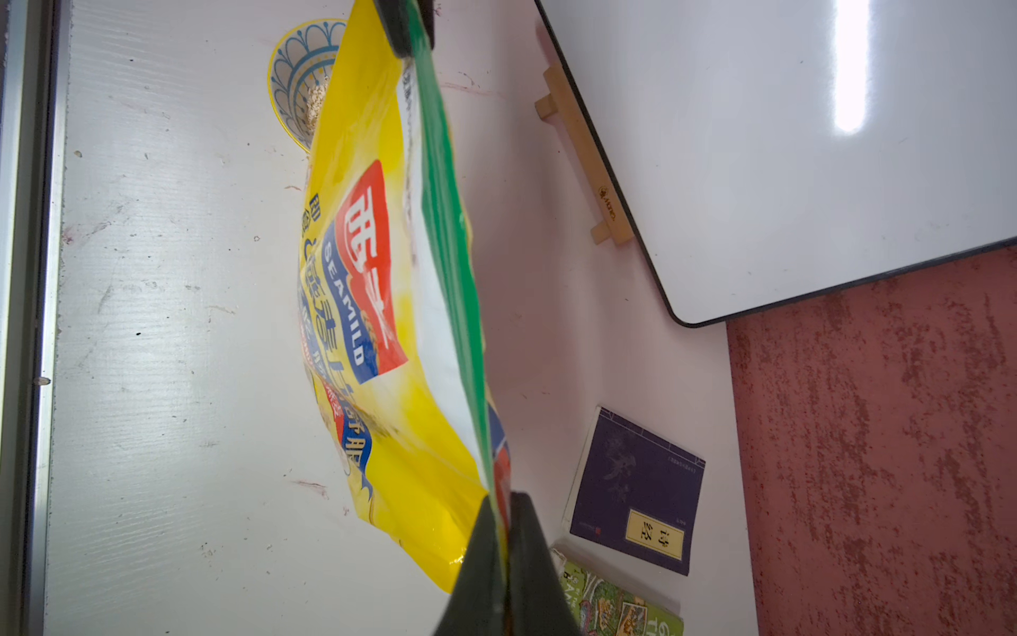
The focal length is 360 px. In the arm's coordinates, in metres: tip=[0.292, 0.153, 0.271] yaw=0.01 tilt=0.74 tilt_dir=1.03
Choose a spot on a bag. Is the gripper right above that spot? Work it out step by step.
Bag: pixel (373, 309)
Going straight down, the gripper lands at: (380, 410)
Offset right in the picture ~ -0.032 m
Offset up in the picture ~ 0.054 m
Picture right, in the arm's axes = (cos(yaw), sin(yaw)) = (cos(0.01), sin(0.01)) = (1.000, 0.010)
Picture up, in the arm's axes = (-sin(yaw), cos(yaw)) = (-0.010, 1.000)
Move = offset right * picture right + offset up * picture up = -0.032 * (1.000, 0.010) + 0.054 * (-0.010, 1.000) = (-0.033, 0.054) m
New position = tip + move = (0.292, 0.153) + (-0.033, 0.054) = (0.259, 0.207) m
Distance to move = sqrt((-0.033)**2 + 0.054**2) = 0.063 m
Lined up (within 0.02 m)? 0.063 >= 0.02, so no
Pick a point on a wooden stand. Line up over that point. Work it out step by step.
Wooden stand: pixel (578, 149)
Going straight down, the gripper lands at: (380, 410)
Offset right in the picture ~ 0.182 m
Offset up in the picture ~ 0.258 m
Picture right, in the arm's axes = (cos(yaw), sin(yaw)) = (cos(0.01), sin(0.01)) = (1.000, 0.010)
Picture up, in the arm's axes = (-sin(yaw), cos(yaw)) = (-0.010, 1.000)
Move = offset right * picture right + offset up * picture up = 0.182 * (1.000, 0.010) + 0.258 * (-0.010, 1.000) = (0.179, 0.260) m
New position = tip + move = (0.292, 0.153) + (0.179, 0.260) = (0.471, 0.413) m
Distance to move = sqrt(0.179**2 + 0.260**2) = 0.316 m
Already lined up (within 0.02 m)? 0.316 >= 0.02, so no
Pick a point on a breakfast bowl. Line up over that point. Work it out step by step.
Breakfast bowl: pixel (298, 76)
Going straight down, the gripper lands at: (380, 410)
Offset right in the picture ~ -0.085 m
Offset up in the picture ~ 0.256 m
Picture right, in the arm's axes = (cos(yaw), sin(yaw)) = (cos(0.01), sin(0.01)) = (1.000, 0.010)
Picture up, in the arm's axes = (-sin(yaw), cos(yaw)) = (-0.010, 1.000)
Move = offset right * picture right + offset up * picture up = -0.085 * (1.000, 0.010) + 0.256 * (-0.010, 1.000) = (-0.088, 0.255) m
New position = tip + move = (0.292, 0.153) + (-0.088, 0.255) = (0.204, 0.408) m
Distance to move = sqrt((-0.088)**2 + 0.255**2) = 0.270 m
Already lined up (within 0.02 m)? 0.270 >= 0.02, so no
